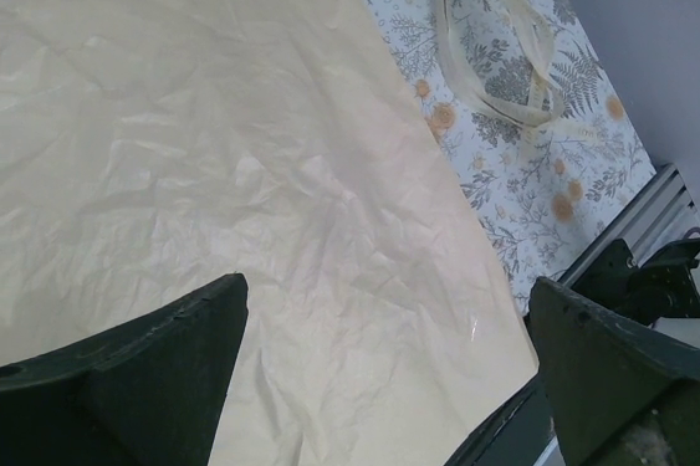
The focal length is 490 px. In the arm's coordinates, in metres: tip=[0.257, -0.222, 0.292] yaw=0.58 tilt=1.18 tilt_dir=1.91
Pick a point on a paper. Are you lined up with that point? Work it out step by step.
Paper: pixel (208, 118)
Spot straight below the gripper: (211, 321)
Error right in the picture ≈ -0.021 m
Error up in the picture ≈ 0.167 m
Picture right, in the arm's axes = (cos(yaw), sin(yaw)) = (cos(0.58), sin(0.58)) = (0.836, 0.548)
Picture up, in the arm's axes = (-sin(yaw), cos(yaw)) = (-0.548, 0.836)
Move = error right × picture right + error up × picture up = -0.021 × (0.836, 0.548) + 0.167 × (-0.548, 0.836) = (-0.109, 0.128) m
Goal = tip + move = (0.257, -0.222) + (-0.109, 0.128) = (0.148, -0.094) m
Length of the move = √((-0.109)² + 0.128²) = 0.168 m
Lined up (within 0.02 m)? 0.168 ≥ 0.02, so no
